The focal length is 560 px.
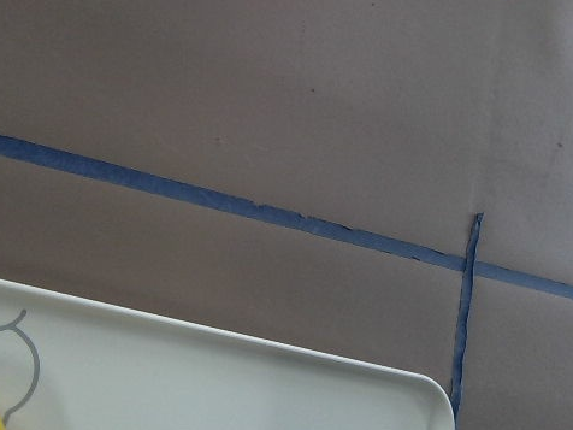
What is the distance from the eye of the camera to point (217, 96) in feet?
1.034

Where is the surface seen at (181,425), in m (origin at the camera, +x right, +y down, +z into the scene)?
(-0.055, 0.110, 0.290)

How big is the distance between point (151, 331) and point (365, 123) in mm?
185

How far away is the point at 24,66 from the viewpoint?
26.8cm

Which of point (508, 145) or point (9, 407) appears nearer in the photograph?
point (9, 407)

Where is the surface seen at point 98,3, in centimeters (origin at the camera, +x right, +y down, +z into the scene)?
(-9.8, -11.1, 28.7)

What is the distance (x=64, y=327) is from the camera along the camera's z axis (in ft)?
0.873

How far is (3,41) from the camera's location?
26.4 centimetres

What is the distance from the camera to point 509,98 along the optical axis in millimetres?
425

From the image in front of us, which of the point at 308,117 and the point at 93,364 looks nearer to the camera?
the point at 93,364

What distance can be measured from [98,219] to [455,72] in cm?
26.7

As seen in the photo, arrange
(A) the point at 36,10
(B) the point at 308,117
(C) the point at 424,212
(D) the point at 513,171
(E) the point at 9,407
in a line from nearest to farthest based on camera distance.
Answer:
1. (E) the point at 9,407
2. (A) the point at 36,10
3. (B) the point at 308,117
4. (C) the point at 424,212
5. (D) the point at 513,171

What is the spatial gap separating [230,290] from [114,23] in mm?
156

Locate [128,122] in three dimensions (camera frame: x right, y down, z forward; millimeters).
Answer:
(-83, -49, 290)

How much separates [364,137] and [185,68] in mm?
122

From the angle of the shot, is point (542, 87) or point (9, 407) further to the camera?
point (542, 87)

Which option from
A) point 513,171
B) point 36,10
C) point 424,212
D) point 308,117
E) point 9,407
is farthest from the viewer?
point 513,171

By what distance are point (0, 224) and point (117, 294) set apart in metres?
0.065

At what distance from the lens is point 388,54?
374 millimetres

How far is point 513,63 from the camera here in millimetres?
429

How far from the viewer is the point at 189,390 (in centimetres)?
29.3

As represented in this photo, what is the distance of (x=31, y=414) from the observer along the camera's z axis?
0.842 ft

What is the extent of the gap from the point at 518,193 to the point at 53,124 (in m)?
0.323
